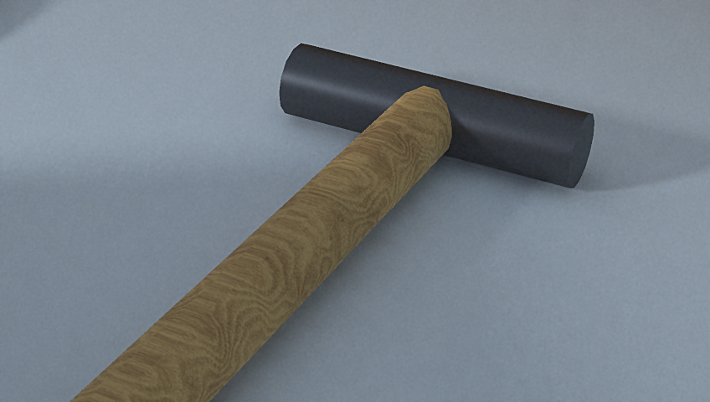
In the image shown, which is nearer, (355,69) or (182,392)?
(182,392)

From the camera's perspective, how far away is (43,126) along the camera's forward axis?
0.520 metres

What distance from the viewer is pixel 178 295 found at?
0.431 metres

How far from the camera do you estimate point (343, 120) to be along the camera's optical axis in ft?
1.702

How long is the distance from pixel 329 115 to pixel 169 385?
0.184 metres

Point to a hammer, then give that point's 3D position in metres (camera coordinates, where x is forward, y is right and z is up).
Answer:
(337, 208), at (0.434, -0.005, -0.002)

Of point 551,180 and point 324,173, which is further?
point 551,180

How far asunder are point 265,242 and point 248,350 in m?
0.037

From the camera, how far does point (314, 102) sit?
0.519m

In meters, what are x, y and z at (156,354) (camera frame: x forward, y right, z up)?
(0.362, -0.050, -0.038)

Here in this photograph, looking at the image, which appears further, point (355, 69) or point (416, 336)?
point (355, 69)

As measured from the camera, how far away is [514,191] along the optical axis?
0.497 metres

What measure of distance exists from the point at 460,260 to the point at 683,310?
0.229ft

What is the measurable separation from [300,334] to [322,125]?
133 mm

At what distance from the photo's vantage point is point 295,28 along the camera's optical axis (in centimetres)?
60.9

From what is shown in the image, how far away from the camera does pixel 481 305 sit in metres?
0.435

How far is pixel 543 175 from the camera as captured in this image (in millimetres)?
493

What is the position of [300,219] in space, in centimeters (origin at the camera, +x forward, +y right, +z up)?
(42.3, -1.6, -0.5)
